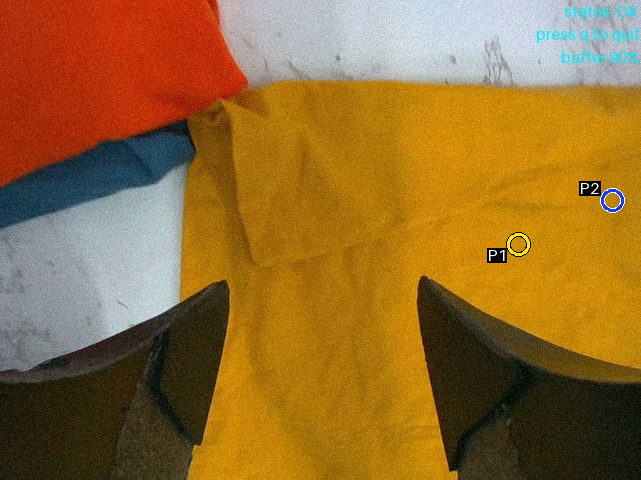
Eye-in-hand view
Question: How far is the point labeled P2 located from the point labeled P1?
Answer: I'd say 3.3 inches.

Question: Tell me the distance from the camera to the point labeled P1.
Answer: Estimated at 11.0 inches.

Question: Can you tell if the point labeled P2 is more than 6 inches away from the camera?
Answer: yes

